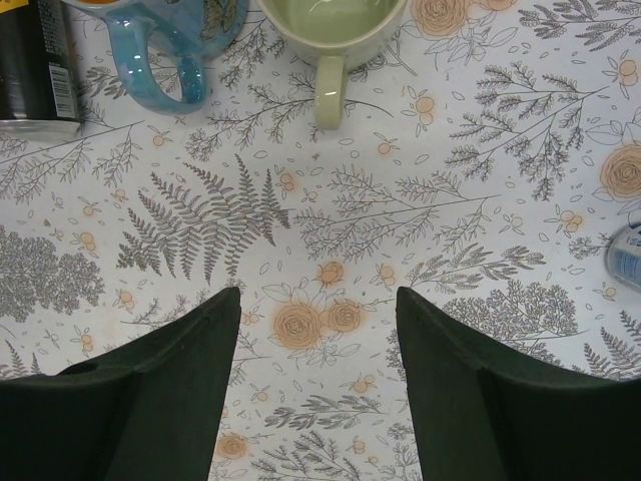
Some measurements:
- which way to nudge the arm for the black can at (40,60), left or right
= left
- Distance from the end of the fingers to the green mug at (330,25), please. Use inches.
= 8.6
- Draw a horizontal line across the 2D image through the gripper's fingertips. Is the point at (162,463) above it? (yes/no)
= no
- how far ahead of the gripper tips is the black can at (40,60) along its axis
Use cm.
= 18.1
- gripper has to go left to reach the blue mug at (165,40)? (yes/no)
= yes
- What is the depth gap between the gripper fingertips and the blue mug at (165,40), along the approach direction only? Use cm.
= 15.8
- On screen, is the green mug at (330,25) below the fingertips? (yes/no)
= no
